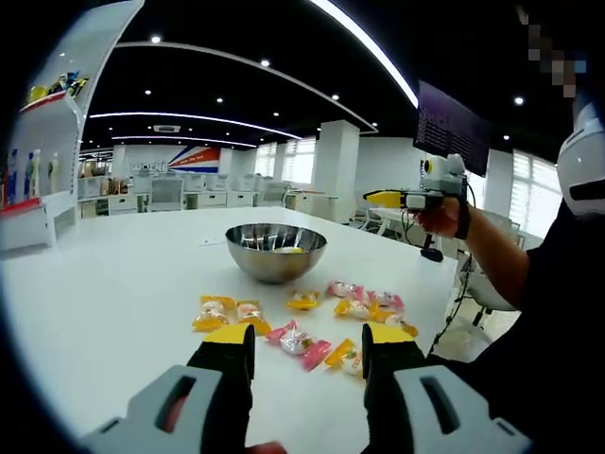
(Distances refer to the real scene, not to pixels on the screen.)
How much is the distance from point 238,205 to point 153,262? 232.6 cm
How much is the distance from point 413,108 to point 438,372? 434.6 cm
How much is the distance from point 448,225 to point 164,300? 51.4 cm
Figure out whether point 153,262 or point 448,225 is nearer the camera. point 448,225
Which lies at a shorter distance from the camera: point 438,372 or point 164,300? point 438,372
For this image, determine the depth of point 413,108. 300.0 cm
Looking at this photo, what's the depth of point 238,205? 257.4 cm
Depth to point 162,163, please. 587.4 cm
